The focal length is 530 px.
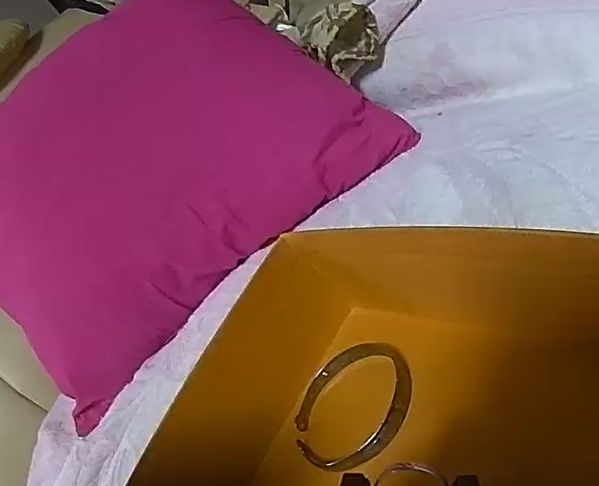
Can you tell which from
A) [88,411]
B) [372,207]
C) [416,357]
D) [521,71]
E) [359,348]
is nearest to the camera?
[416,357]

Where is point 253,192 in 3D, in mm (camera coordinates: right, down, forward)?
(-36, -40, 406)

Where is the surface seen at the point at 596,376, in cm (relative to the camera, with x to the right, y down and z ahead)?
(10.3, 4.4, 15.8)

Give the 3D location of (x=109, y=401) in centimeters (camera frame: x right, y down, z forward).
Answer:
(-17.0, 12.8, 42.1)

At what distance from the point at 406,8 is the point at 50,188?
1.217 feet

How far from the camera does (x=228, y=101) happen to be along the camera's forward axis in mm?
430

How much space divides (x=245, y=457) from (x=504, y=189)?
0.657ft

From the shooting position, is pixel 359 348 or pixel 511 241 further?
pixel 359 348

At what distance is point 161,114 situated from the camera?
43.4 cm

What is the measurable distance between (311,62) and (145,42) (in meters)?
0.165

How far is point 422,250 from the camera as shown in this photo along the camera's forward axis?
0.632 ft

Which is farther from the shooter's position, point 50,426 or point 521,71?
point 50,426

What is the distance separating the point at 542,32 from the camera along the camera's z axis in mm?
378

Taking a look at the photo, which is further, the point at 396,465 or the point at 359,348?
the point at 359,348

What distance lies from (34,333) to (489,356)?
386mm

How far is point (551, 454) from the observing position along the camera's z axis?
5.87 inches

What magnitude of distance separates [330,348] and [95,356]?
23.6 centimetres

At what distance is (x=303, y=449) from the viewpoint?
22.6 centimetres

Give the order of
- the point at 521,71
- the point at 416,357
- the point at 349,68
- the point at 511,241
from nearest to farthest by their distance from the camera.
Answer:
the point at 511,241 < the point at 416,357 < the point at 521,71 < the point at 349,68

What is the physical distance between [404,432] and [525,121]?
24.8 centimetres

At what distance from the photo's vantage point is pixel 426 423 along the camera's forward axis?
193 millimetres

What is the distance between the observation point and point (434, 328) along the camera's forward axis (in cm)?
22.7

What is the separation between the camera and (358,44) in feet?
1.621
